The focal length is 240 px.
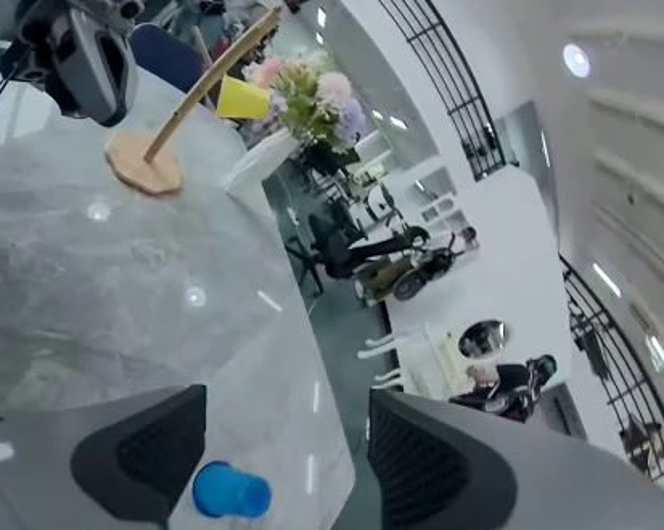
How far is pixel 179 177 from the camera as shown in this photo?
41.1 cm

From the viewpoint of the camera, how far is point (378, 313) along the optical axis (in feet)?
12.97

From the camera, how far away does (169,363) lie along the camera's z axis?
254 millimetres

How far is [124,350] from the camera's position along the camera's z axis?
210 millimetres

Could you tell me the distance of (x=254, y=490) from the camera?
0.636ft

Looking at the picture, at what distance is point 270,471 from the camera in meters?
0.30

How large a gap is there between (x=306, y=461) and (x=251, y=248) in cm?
46.0

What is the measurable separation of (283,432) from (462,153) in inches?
215.16

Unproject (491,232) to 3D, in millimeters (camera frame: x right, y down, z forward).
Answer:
(2628, -543, 3755)

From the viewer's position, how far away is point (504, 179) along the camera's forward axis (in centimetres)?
427.2

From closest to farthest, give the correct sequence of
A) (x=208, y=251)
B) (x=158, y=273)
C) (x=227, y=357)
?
(x=158, y=273), (x=227, y=357), (x=208, y=251)

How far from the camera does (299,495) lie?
0.31 metres

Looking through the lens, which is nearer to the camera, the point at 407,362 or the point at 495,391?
the point at 495,391

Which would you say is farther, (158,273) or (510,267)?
(510,267)

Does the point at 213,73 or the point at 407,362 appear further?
the point at 407,362

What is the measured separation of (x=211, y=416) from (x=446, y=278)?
13.127 feet

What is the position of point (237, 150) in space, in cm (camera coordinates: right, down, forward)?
(-30.3, -38.6, 72.3)

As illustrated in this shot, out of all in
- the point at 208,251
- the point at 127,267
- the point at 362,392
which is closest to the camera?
the point at 127,267

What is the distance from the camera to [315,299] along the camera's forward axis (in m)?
2.32

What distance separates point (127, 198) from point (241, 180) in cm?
27.5

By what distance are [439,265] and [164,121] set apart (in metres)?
3.19

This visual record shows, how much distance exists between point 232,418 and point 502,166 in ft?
20.48

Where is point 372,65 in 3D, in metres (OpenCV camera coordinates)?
(0.905, -3.831, 3.990)
